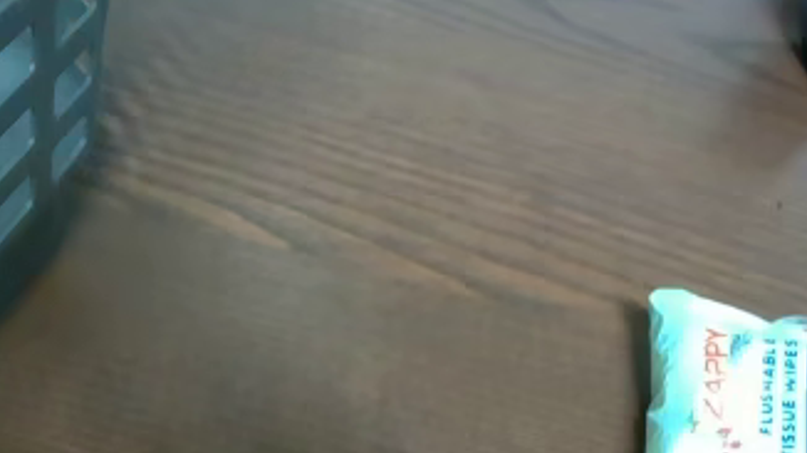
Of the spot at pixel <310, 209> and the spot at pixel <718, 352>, the spot at pixel <310, 209> is lower.
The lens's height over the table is 8.2 inches.
